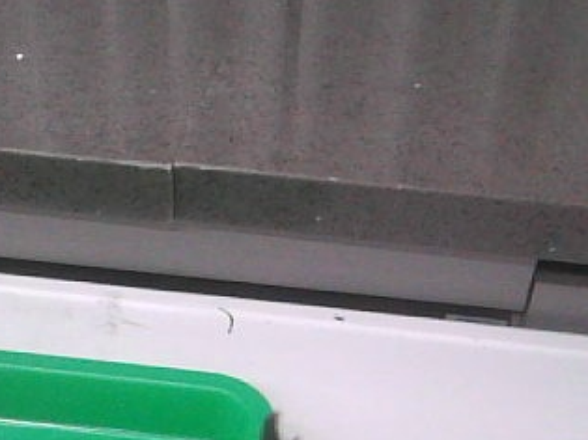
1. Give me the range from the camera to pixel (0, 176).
It's 55.9 centimeters away.
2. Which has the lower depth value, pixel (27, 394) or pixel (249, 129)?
The nearer one is pixel (27, 394).
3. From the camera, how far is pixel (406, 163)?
Its depth is about 57.1 centimeters.
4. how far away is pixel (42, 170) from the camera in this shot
It's about 55.3 centimeters away.
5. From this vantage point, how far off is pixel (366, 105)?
Looks like 64.4 centimeters.
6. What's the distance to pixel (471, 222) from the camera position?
Estimated at 54.9 centimeters.
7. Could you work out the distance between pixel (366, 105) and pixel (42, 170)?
I get 22.8 centimeters.
